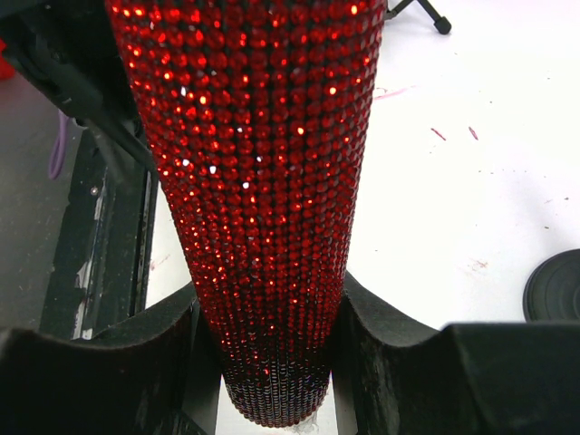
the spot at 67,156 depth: 55.9 cm
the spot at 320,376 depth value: 12.0 cm
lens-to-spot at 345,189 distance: 7.6 cm
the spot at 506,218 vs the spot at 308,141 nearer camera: The spot at 308,141
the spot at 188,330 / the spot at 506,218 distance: 35.1 cm
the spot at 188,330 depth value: 8.1 cm
